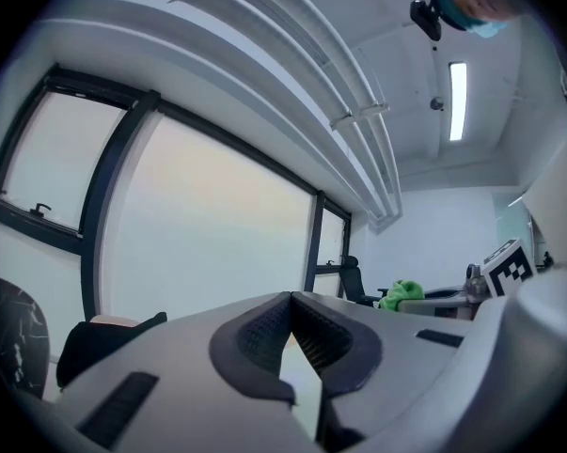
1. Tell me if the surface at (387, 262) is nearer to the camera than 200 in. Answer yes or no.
Yes
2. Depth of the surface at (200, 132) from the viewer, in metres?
Estimated at 0.751 m.
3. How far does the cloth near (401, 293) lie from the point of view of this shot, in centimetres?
About 16.9 cm from the camera.
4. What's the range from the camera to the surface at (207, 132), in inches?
That's 30.1 in.
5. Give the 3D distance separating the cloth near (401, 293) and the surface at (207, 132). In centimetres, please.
approx 114.8 cm
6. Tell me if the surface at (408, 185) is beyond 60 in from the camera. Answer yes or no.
Yes
